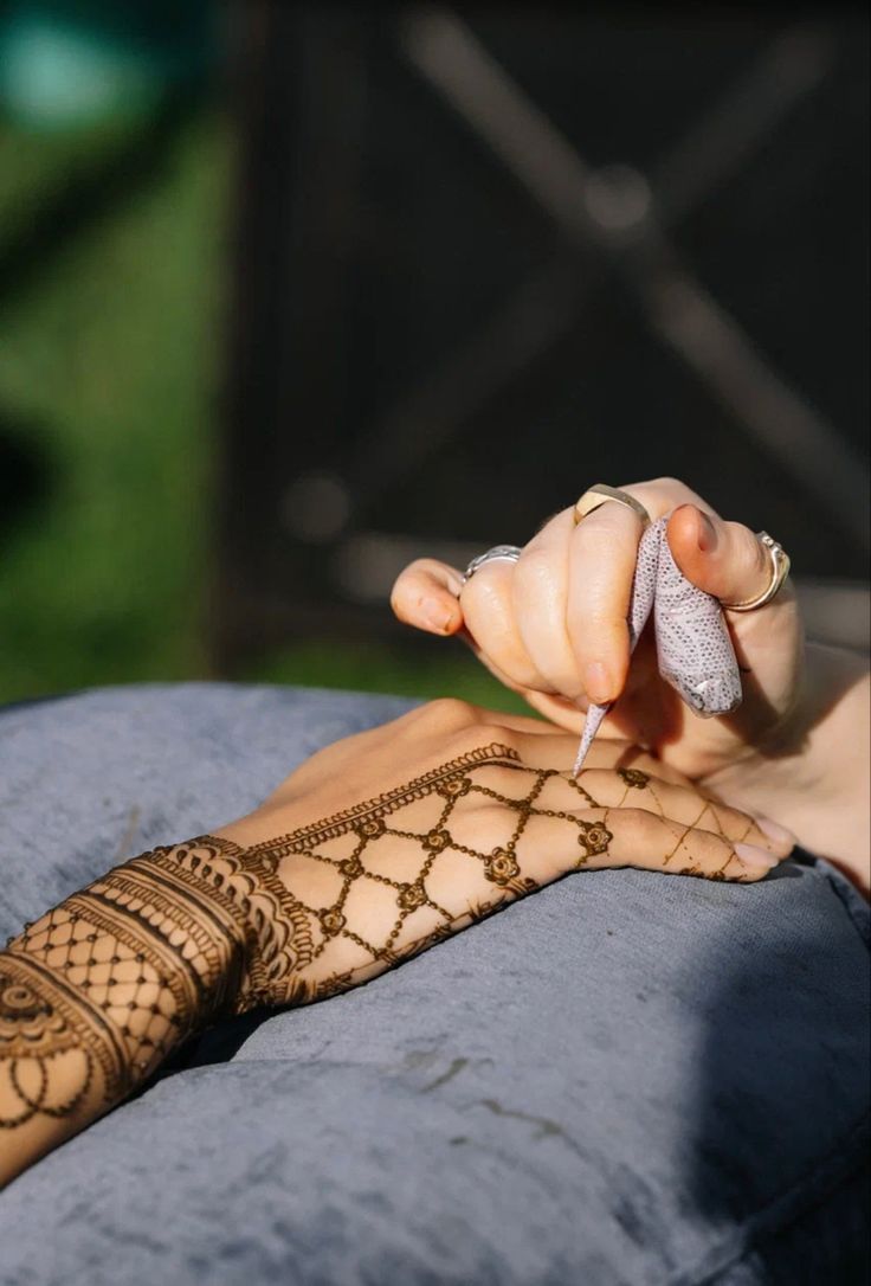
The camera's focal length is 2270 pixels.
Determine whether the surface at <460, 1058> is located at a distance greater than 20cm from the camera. Yes
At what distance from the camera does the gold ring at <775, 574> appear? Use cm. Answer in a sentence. The distance from the camera to the gold ring at <775, 574> is 61.5cm.
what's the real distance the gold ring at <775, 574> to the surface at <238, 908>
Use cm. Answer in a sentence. From the gold ring at <775, 574> to the surface at <238, 908> it is 17.0cm.
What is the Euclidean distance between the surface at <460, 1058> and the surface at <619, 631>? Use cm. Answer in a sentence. In the real scene, the surface at <460, 1058> and the surface at <619, 631> are separated by 11.7cm, point to point.
